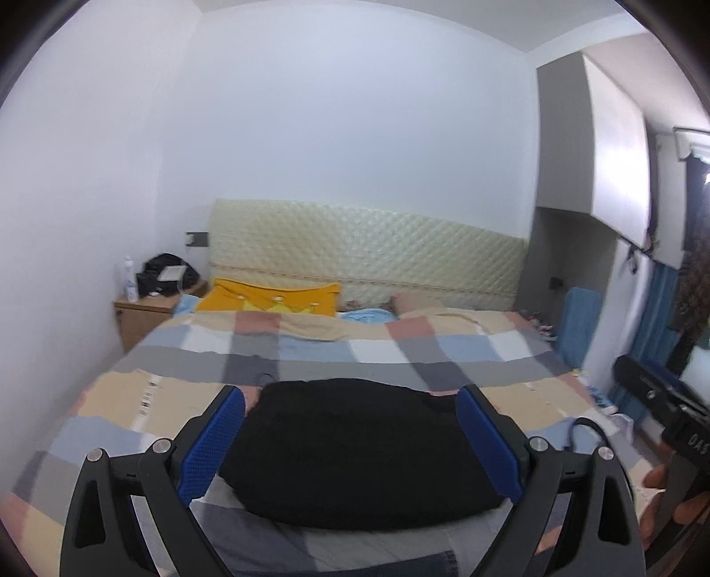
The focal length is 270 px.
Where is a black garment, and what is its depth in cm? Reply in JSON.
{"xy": [355, 453], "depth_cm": 39.0}
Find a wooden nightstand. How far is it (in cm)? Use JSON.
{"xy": [147, 315], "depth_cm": 103.5}
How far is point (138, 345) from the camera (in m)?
0.763
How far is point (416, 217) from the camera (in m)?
1.294
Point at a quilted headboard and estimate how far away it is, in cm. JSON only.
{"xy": [368, 249], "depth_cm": 132.8}
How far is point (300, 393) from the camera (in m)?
0.536
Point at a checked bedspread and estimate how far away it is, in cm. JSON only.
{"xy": [133, 400], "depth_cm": 53.1}
